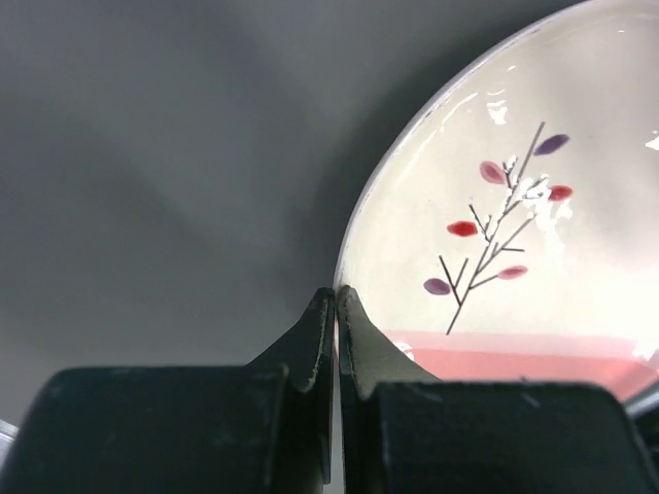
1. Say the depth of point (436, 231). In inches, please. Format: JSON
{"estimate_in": 6.1}
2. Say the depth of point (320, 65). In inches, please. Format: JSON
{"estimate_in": 5.4}
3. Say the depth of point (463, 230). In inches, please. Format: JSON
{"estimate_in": 6.2}
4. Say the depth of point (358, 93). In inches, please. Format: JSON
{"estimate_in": 5.6}
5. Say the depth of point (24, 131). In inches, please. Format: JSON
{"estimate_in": 5.2}
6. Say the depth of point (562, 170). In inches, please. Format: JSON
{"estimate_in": 5.9}
